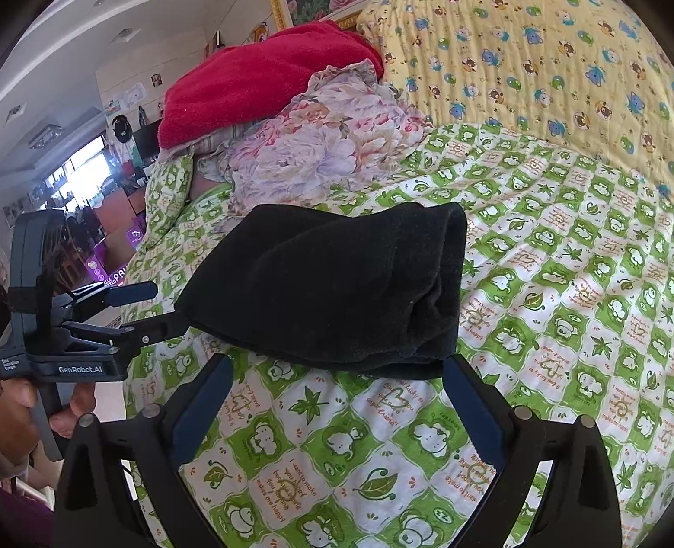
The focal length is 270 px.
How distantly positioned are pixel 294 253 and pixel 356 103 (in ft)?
1.336

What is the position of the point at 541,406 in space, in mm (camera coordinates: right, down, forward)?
(143, 91, 128)

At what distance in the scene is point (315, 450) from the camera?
0.148 metres

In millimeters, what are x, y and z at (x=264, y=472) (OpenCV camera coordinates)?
(-48, 132, 137)

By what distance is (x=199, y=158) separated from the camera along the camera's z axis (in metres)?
0.484

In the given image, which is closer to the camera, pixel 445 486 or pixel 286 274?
pixel 445 486

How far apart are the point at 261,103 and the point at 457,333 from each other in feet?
1.659

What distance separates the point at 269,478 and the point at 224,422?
61 millimetres

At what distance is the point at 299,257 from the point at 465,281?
0.155m

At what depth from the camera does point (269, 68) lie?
406 mm

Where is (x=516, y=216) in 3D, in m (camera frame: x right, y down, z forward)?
(0.218, -0.071, 0.267)

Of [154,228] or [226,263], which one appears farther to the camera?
[154,228]

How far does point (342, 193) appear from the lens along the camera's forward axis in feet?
1.355

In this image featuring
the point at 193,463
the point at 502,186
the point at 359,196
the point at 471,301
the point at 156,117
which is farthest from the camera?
the point at 156,117

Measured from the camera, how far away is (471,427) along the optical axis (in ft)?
0.248

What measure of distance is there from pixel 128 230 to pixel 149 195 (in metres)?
1.791

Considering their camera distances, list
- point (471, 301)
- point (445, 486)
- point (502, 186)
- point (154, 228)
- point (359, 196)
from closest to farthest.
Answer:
1. point (445, 486)
2. point (471, 301)
3. point (502, 186)
4. point (359, 196)
5. point (154, 228)

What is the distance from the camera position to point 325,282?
184 mm

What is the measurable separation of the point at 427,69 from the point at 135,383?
69.8 centimetres

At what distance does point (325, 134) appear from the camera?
43.9 cm

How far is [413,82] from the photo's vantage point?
44.2 centimetres

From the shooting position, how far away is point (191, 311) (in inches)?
8.05

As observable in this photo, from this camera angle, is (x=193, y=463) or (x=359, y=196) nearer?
(x=193, y=463)
